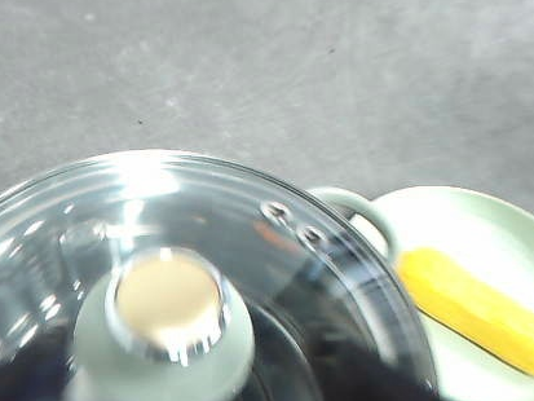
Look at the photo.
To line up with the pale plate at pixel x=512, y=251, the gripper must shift right.
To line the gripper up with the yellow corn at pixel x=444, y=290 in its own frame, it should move 175mm right and 116mm down.
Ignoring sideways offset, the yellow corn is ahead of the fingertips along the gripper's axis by 250mm.
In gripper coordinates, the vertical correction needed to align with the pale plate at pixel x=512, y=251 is 119mm down.
